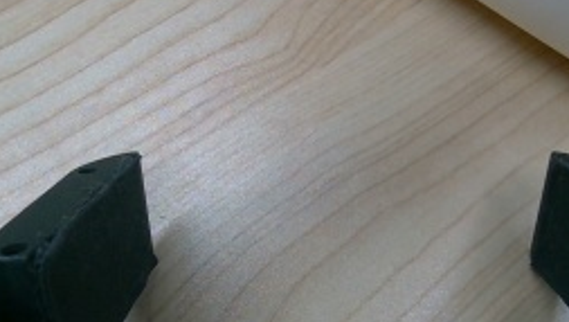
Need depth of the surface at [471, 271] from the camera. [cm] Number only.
10.6

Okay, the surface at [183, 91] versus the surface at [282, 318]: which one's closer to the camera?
surface at [282, 318]

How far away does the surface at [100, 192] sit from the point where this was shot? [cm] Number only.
8.0

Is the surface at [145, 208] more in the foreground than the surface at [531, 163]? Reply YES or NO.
YES

